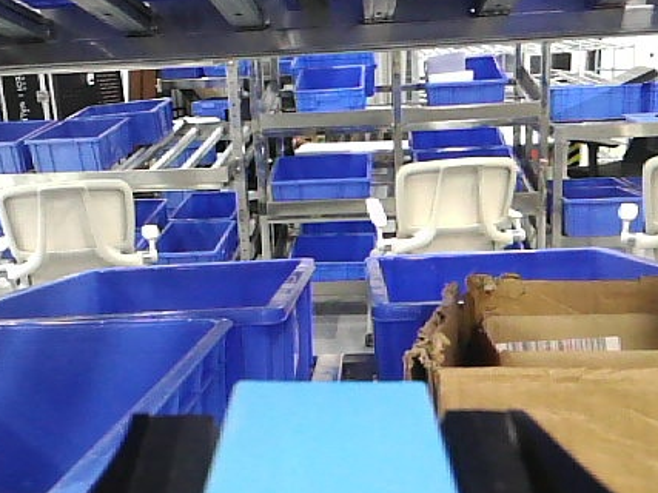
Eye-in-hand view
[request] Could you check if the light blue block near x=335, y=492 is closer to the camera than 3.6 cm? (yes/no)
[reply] No
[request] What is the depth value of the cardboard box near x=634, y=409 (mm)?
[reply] The cardboard box near x=634, y=409 sits about 341 mm away.
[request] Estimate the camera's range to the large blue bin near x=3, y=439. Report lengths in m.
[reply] About 0.671 m from the camera.
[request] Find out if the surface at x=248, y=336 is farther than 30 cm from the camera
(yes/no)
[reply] Yes
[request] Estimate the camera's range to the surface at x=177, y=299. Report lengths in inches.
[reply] I'd estimate 44.2 in.
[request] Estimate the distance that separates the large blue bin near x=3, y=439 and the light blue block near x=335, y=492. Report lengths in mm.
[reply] It comes to 664 mm.
